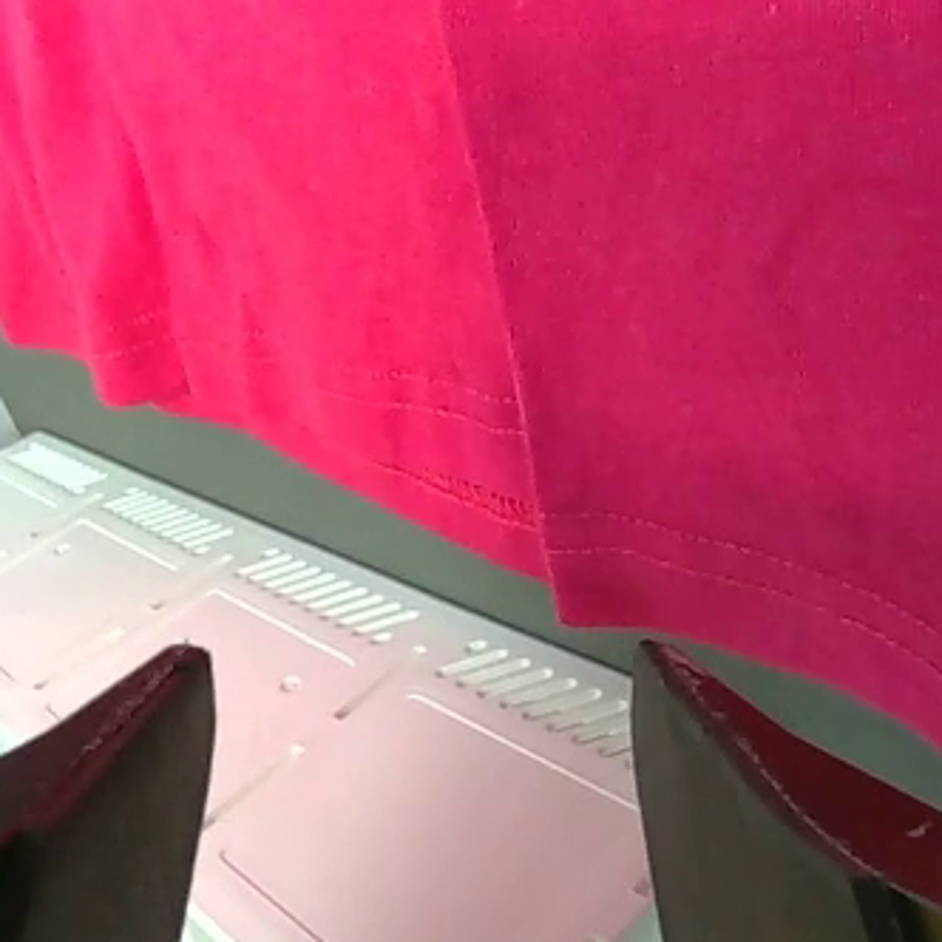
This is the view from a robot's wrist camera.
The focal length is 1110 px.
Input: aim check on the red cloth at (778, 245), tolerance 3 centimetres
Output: no
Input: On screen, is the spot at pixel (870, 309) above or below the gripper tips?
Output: above
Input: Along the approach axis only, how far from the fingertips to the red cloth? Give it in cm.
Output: 3.5 centimetres
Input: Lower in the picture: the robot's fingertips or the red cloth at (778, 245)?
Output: the robot's fingertips
